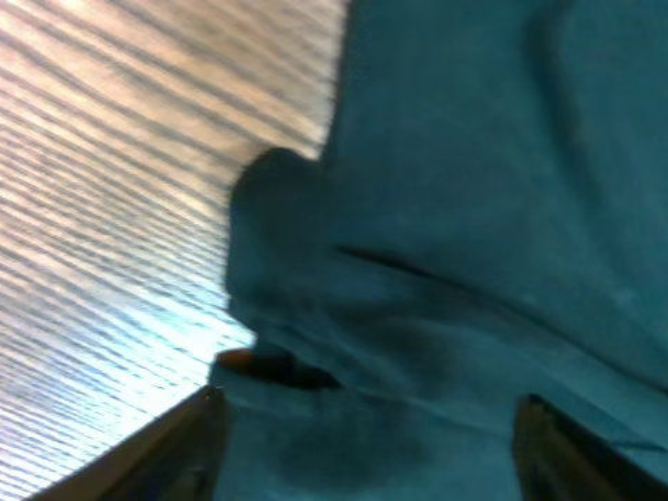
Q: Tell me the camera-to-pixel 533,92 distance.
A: The estimated depth of pixel 533,92 from the camera is 122 millimeters.
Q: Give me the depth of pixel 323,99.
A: In this image, the depth of pixel 323,99 is roughly 125 millimeters.
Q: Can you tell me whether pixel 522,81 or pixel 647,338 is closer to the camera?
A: Checking pixel 522,81 against pixel 647,338, the one with less depth is pixel 522,81.
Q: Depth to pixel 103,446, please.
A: The camera sees pixel 103,446 at a depth of 150 millimeters.
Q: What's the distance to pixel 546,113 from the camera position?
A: Pixel 546,113 has a depth from the camera of 123 millimeters.
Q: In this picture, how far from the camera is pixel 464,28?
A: The z-distance from the camera to pixel 464,28 is 118 millimeters.
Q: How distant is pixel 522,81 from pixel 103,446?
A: Pixel 522,81 lies at a distance from pixel 103,446 of about 169 millimeters.
